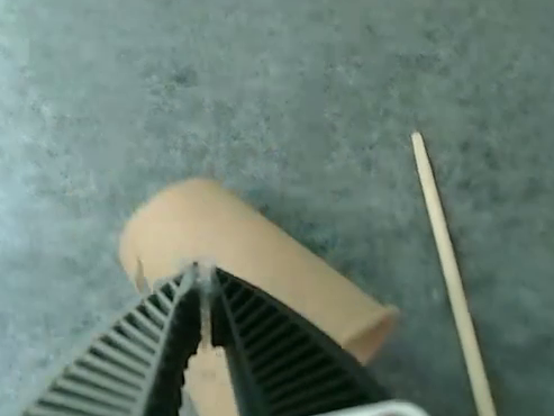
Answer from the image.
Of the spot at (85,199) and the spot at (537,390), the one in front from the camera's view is the spot at (537,390).
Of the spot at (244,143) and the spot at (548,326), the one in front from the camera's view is the spot at (548,326).
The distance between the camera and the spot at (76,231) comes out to 230 mm.
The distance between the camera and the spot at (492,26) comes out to 257 mm.
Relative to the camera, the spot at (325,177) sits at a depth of 232 mm.
